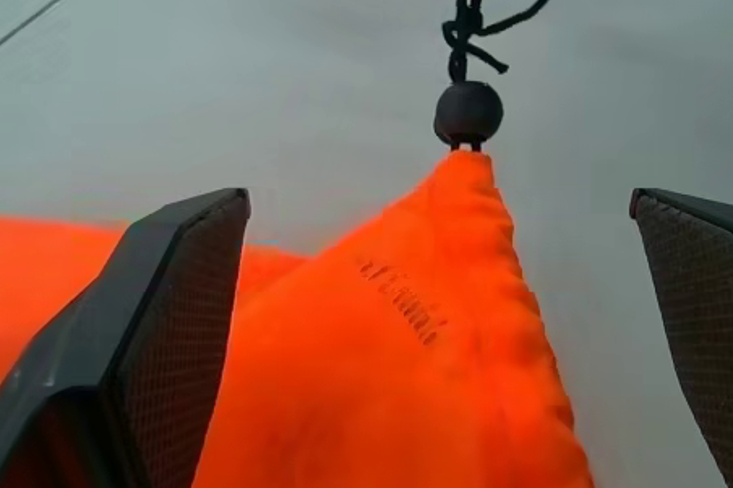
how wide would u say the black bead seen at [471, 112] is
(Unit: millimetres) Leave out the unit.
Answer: 16
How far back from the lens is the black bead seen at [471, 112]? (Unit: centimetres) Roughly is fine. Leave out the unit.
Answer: 16
